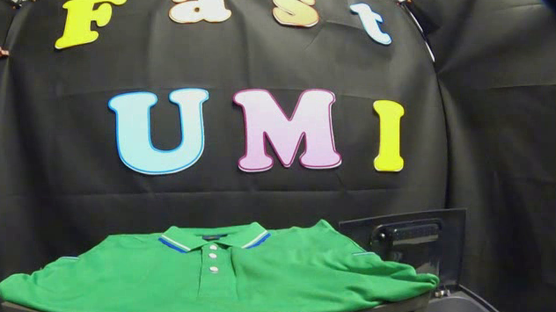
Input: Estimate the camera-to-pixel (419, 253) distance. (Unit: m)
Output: ~0.557 meters
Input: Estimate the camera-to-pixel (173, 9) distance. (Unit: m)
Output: ~0.953 meters
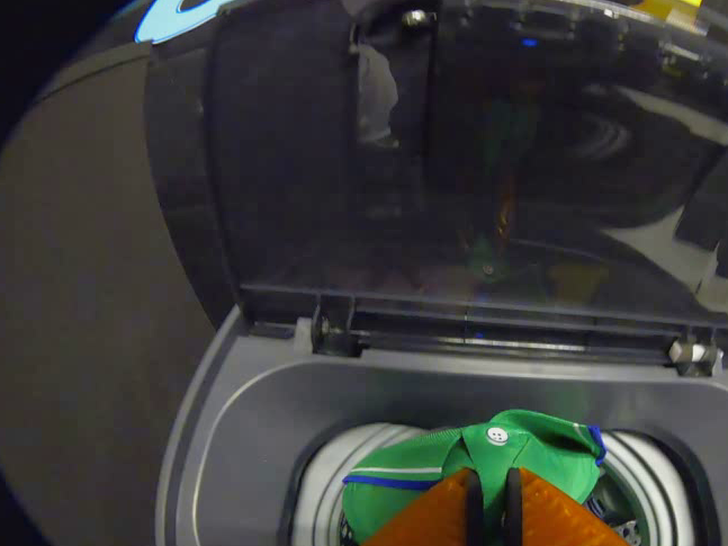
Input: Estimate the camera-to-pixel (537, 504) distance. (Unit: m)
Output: ~0.085 meters
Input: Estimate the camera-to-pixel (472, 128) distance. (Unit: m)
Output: ~0.151 meters
